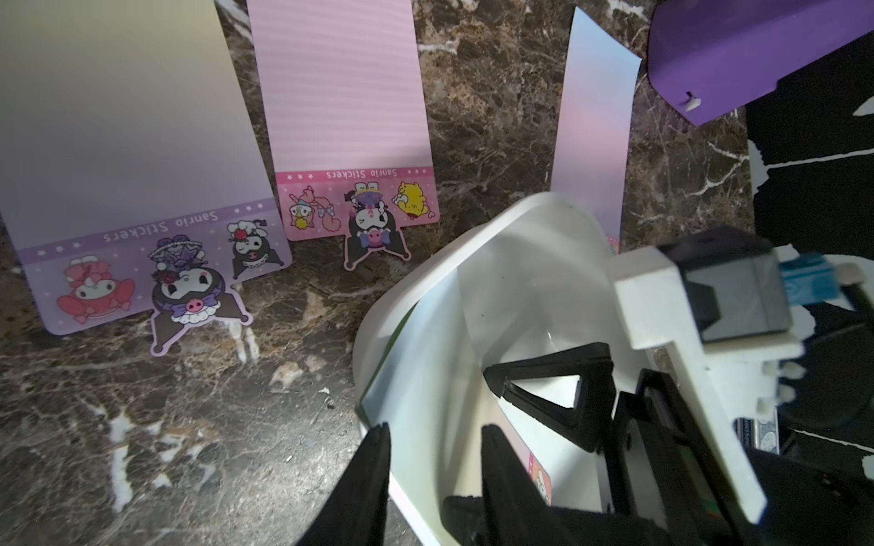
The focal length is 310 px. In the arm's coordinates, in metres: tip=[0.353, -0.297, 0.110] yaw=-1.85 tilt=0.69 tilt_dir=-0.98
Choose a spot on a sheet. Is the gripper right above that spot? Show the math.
Sheet: at (602, 65)
Going straight down, the gripper lands at: (395, 404)
Offset right in the picture ≈ 0.224 m
Offset up in the picture ≈ 0.228 m
Picture right, in the arm's axes = (cos(yaw), sin(yaw)) = (cos(-1.85), sin(-1.85)) = (-0.276, -0.961)
Picture up, in the arm's axes = (-sin(yaw), cos(yaw)) = (0.961, -0.276)
Move = offset right × picture right + offset up × picture up = 0.224 × (-0.276, -0.961) + 0.228 × (0.961, -0.276) = (0.157, -0.278) m
Target = tip + move = (0.353, -0.297) + (0.157, -0.278) = (0.510, -0.575) m
Length of the move = √(0.157² + (-0.278)²) = 0.319 m
Lined up (within 0.02 m)? 0.319 ≥ 0.02, so no
